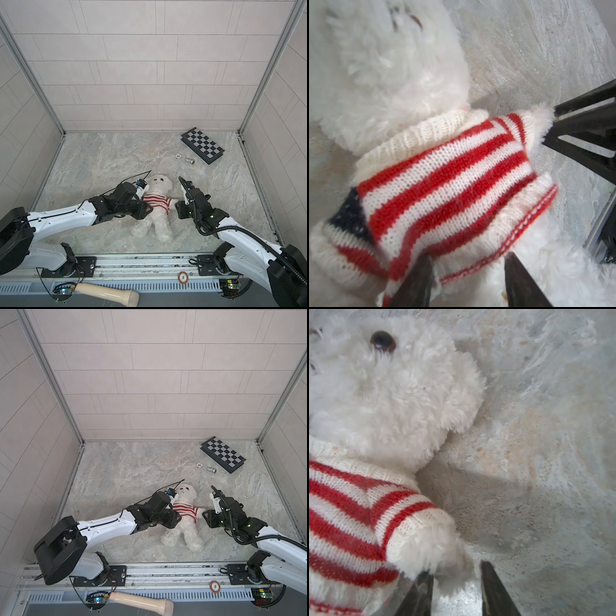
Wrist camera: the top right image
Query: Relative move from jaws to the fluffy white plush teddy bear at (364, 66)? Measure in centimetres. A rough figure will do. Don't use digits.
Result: Left five centimetres, up nine centimetres, forward three centimetres
